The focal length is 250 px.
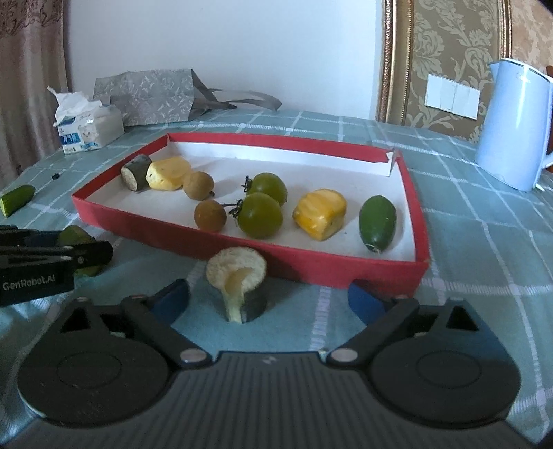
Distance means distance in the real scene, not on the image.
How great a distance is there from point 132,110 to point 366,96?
63.2cm

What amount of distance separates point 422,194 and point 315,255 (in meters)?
0.206

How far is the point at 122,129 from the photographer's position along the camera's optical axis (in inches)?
19.08

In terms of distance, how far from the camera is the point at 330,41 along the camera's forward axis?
0.593m

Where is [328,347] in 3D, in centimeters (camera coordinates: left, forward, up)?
(-3.5, 13.2, -7.3)

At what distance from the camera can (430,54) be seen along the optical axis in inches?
18.26

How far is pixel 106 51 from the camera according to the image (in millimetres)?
715

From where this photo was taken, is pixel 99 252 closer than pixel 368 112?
Yes

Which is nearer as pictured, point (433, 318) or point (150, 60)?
point (433, 318)

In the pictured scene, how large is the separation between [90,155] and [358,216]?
18.72 inches

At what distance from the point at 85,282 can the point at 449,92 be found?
2.671ft

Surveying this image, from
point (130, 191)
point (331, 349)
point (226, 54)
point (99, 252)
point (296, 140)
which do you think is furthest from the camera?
point (226, 54)

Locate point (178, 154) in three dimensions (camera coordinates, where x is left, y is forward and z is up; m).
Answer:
(0.131, 0.354, 0.094)

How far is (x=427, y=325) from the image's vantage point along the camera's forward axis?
0.244 ft

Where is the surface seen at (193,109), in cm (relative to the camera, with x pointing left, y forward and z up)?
(16.0, 50.0, 23.5)

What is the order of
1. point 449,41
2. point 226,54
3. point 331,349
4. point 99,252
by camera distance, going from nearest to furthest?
1. point 331,349
2. point 99,252
3. point 449,41
4. point 226,54

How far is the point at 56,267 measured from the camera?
0.102 m

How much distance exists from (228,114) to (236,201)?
384 mm

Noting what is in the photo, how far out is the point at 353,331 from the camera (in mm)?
139

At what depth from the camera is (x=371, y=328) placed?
2.64 inches

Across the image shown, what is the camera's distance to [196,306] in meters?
0.156
